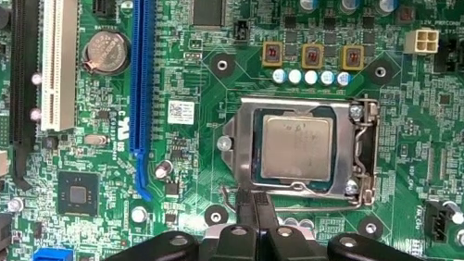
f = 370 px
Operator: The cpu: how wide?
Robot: around 1.3 inches
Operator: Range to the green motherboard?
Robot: around 7.1 inches
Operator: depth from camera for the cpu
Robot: around 6.8 inches
